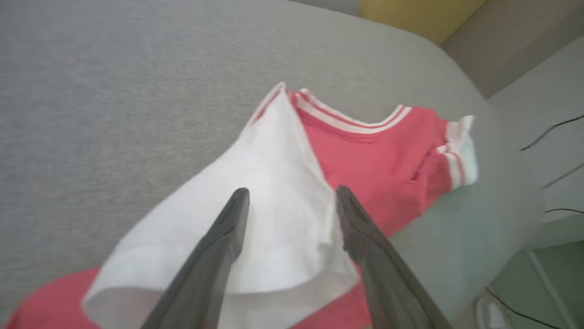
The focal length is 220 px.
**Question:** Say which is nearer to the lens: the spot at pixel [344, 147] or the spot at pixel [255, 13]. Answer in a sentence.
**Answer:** In the comparison between the spot at pixel [344, 147] and the spot at pixel [255, 13], the closer to the camera is the spot at pixel [344, 147].

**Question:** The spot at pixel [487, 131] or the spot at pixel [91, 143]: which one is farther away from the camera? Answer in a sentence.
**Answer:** In this photo, of the spot at pixel [487, 131] and the spot at pixel [91, 143], the more distant one is the spot at pixel [487, 131].

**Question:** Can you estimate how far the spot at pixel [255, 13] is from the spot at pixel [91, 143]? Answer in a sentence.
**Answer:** The real-world distance between the spot at pixel [91, 143] and the spot at pixel [255, 13] is approximately 24.6 cm.

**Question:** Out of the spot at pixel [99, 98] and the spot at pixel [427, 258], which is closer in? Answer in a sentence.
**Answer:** The spot at pixel [99, 98] and the spot at pixel [427, 258] differ in depth, and the closer of them is the spot at pixel [99, 98].

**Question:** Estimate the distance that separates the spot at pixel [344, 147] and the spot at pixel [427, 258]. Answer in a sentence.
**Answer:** Going straight from the spot at pixel [344, 147] to the spot at pixel [427, 258] covers 14.2 cm.

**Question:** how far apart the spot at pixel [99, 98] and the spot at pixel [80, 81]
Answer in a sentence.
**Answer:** The distance of the spot at pixel [99, 98] from the spot at pixel [80, 81] is about 2.1 cm.

